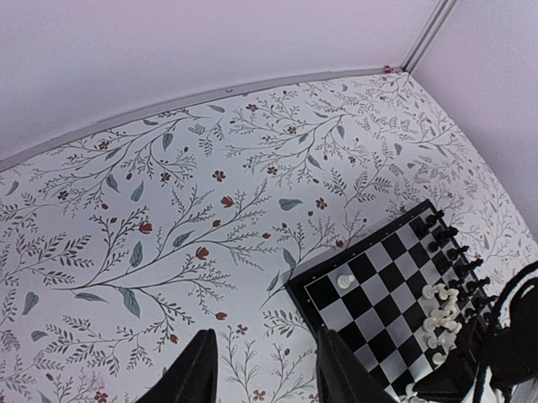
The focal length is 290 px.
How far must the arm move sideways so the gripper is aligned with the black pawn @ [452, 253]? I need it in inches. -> right: 11.0
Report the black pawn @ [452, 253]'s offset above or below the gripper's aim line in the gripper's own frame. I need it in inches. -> down: 5.8
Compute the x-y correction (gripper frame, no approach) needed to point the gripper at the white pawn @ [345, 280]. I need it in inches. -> right: 3.5, down: 5.3
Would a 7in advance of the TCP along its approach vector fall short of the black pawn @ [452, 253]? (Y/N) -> Y
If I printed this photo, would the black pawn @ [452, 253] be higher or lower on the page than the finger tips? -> higher
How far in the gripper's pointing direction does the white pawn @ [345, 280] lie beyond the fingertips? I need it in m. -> 0.181
